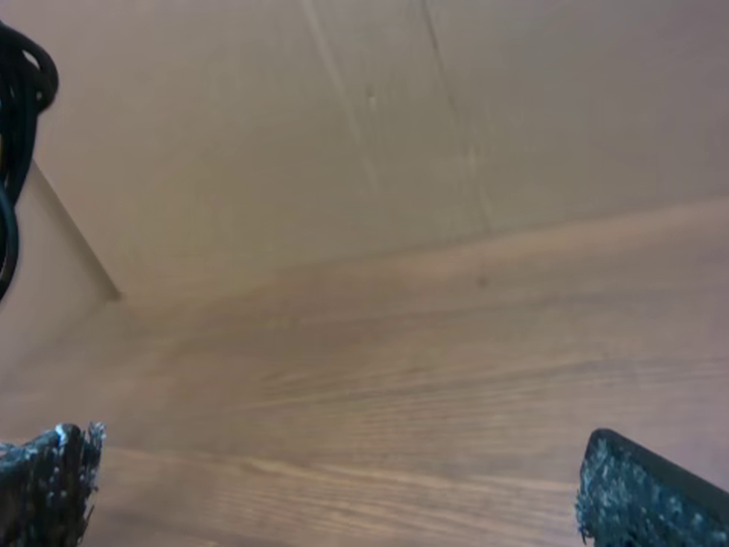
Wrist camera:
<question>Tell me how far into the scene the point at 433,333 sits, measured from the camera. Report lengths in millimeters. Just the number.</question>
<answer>535</answer>
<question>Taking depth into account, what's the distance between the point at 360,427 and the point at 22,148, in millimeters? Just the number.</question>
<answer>349</answer>
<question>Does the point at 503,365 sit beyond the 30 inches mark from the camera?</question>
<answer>no</answer>
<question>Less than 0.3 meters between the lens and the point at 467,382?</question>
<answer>no</answer>
